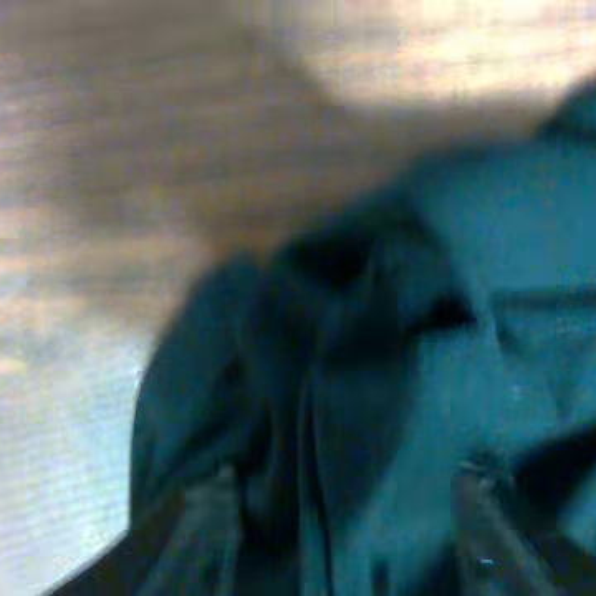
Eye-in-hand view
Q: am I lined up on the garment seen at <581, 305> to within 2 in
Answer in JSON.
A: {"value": false}
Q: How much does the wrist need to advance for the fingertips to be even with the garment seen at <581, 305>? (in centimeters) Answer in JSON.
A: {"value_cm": 7.5}
